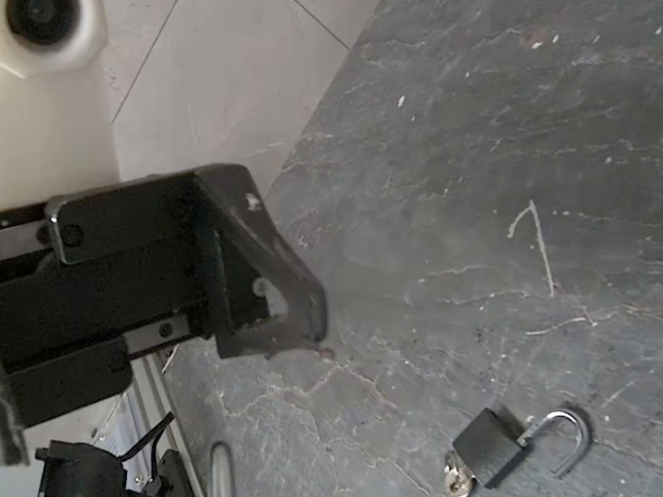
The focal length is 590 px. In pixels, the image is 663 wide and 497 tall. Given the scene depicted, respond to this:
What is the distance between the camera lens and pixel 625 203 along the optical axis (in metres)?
0.359

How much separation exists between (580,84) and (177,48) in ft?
1.460

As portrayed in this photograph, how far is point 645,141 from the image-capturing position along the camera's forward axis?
37.0 cm

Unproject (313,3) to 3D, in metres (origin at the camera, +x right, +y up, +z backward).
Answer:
(-0.031, 0.273, -0.749)

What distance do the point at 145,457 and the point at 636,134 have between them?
20.59 inches

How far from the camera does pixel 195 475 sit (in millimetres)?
541

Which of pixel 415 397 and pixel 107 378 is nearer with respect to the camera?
pixel 107 378

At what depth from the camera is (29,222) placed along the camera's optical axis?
18.8 cm

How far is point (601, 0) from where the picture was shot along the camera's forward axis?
447 mm

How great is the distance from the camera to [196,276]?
0.729ft

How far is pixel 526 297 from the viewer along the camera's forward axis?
0.375 m

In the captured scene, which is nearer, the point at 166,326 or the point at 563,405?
the point at 166,326

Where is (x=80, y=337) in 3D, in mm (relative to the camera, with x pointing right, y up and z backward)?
(-91, -30, -199)

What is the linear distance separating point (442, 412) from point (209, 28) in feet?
1.679

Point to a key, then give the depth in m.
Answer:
[455, 486], 0.343 m

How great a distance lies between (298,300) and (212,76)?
0.604 metres

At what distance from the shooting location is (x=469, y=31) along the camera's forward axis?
0.543 metres

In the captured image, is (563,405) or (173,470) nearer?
(563,405)
